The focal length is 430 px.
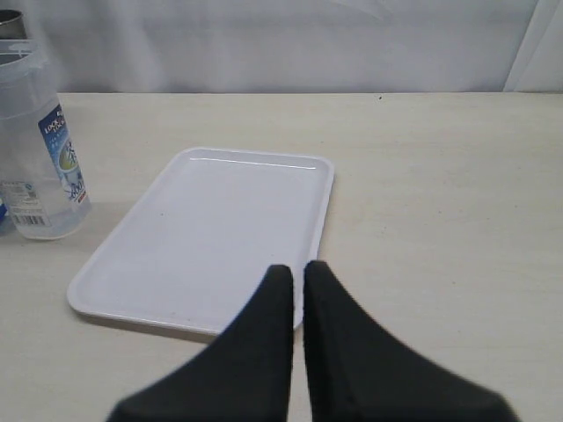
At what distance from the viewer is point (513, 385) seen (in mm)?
291

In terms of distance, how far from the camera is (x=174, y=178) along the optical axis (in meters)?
0.508

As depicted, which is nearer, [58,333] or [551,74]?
[58,333]

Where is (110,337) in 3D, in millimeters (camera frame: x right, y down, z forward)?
(-128, 108, 330)

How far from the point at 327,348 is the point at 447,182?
0.454 metres

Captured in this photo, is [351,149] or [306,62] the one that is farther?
[306,62]

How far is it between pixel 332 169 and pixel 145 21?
0.395 metres

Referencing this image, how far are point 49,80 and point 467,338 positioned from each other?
1.307 feet

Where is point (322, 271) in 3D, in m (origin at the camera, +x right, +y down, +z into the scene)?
(0.010, 0.019, 0.107)

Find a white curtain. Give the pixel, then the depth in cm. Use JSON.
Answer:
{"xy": [281, 45], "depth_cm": 67.6}

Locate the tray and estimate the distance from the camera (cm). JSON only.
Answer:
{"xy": [212, 229], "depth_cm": 43.0}

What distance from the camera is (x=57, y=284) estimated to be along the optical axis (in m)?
0.376

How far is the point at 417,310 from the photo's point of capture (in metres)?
0.342

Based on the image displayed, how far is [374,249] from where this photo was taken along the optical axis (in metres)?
0.401

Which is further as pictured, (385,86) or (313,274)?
(385,86)

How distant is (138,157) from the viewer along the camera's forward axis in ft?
1.813

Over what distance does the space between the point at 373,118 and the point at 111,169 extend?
36.4 cm

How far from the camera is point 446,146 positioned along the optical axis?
0.557 meters

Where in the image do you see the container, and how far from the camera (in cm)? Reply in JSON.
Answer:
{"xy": [40, 149], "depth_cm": 38.2}

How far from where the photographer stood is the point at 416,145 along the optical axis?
22.07 inches
